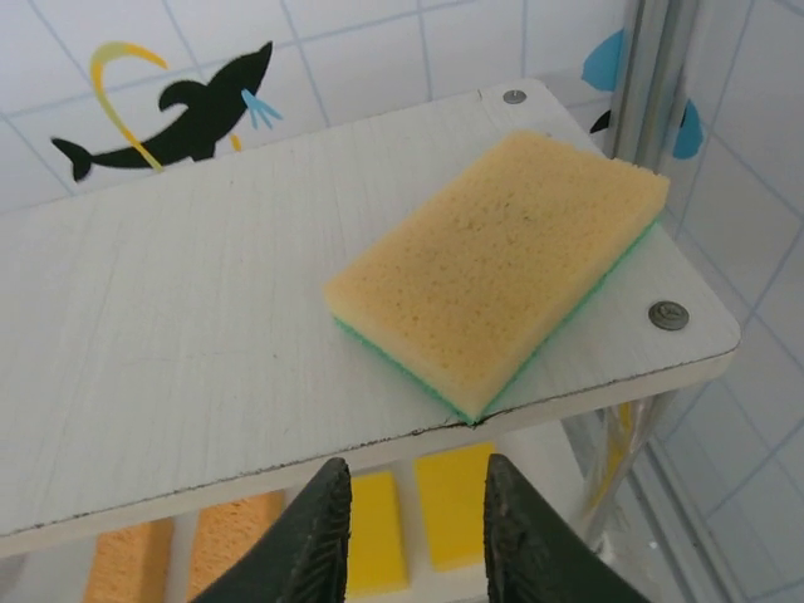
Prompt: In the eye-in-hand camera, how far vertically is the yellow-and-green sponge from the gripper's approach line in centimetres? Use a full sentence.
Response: From the hand camera's perspective, the yellow-and-green sponge is offset from the gripper centerline by 1.0 cm up.

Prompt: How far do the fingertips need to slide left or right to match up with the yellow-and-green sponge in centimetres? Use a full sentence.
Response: In the left-right direction, the yellow-and-green sponge is displaced from the claw by 2.7 cm right.

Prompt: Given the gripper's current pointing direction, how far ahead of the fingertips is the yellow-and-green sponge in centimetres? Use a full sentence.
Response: To be level with the yellow-and-green sponge, the gripper must still advance 8.2 cm.

